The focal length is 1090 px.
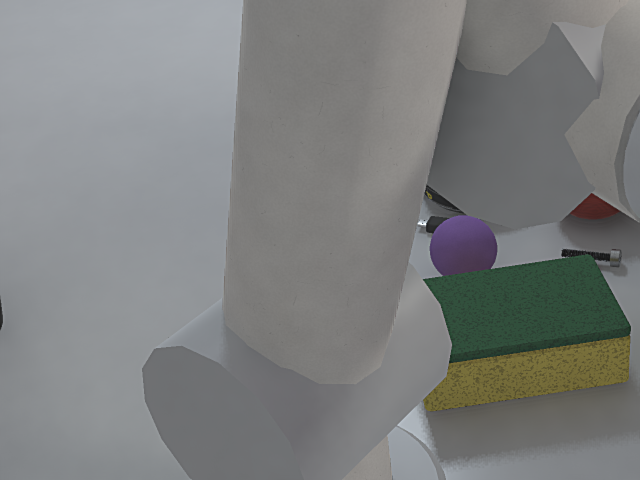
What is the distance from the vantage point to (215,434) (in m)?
0.443

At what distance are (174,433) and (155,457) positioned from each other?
5.45 inches

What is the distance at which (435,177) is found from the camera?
407 millimetres

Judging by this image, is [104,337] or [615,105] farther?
[104,337]

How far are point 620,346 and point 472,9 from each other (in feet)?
0.996

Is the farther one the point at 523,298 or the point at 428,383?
the point at 523,298

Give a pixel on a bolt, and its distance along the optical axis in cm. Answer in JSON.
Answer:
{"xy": [598, 256], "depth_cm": 69.4}

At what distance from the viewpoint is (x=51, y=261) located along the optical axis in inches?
30.75

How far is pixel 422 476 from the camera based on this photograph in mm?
514

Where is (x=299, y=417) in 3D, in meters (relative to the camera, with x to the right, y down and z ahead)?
(-0.008, 0.067, 0.413)

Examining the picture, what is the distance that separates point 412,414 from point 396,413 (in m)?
0.146

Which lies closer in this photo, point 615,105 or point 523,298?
point 615,105

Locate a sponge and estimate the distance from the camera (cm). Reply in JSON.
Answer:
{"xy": [529, 332], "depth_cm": 58.7}

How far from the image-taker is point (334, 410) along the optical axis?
0.424m

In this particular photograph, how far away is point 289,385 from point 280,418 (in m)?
0.014

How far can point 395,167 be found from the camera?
35.4 centimetres

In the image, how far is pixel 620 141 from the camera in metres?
0.338

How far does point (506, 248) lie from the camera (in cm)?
72.6

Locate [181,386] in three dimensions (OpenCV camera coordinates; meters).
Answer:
(-0.056, 0.059, 0.442)
